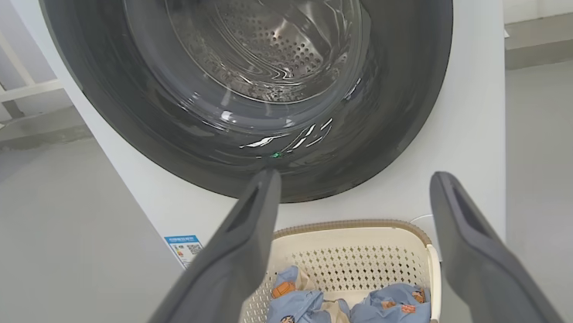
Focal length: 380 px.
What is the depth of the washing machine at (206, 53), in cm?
49.6
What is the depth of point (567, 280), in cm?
59.1
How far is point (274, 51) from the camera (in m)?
0.51
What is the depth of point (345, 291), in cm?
66.0
